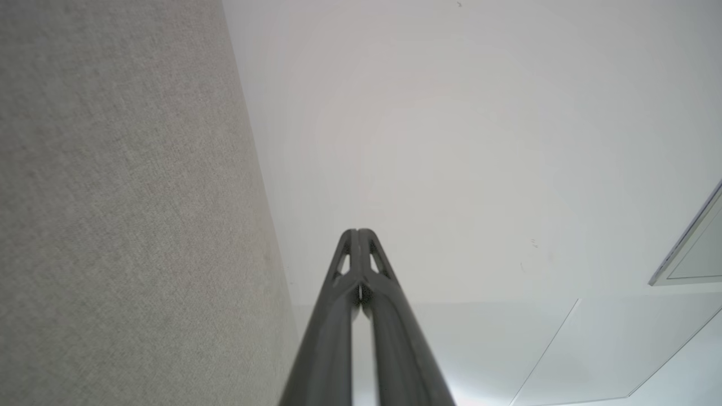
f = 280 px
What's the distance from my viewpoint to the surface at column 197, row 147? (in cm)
23.5 cm

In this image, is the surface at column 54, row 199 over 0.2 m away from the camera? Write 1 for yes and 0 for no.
0

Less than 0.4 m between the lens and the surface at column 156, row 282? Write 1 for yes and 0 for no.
1

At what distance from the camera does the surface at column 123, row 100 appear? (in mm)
162 mm

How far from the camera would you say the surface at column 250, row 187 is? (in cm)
35.7 cm

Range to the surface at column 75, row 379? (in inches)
5.2 in

